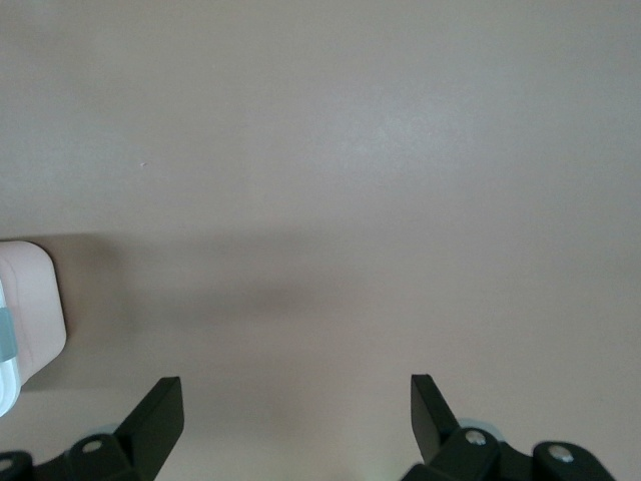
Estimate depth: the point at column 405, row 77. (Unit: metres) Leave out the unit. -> 0.544
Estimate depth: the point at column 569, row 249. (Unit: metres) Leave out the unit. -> 0.578
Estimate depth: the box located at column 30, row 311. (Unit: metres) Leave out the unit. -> 0.524
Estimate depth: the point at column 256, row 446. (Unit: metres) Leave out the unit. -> 0.646
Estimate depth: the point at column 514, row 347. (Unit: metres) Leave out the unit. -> 0.606
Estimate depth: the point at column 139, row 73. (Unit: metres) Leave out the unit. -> 0.552
